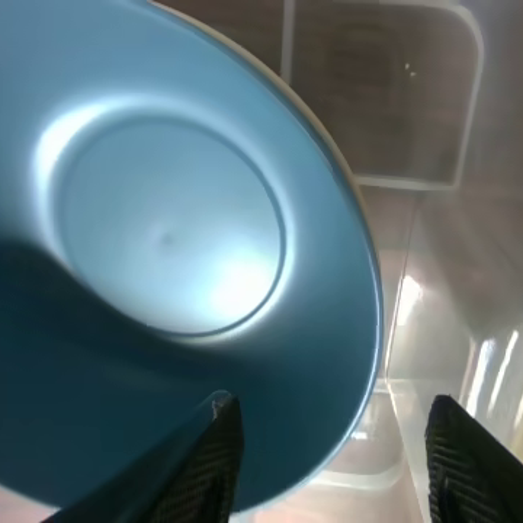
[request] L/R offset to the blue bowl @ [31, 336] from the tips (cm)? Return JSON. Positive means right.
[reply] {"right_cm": -11.7}
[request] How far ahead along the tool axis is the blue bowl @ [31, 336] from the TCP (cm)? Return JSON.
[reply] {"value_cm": 8.2}
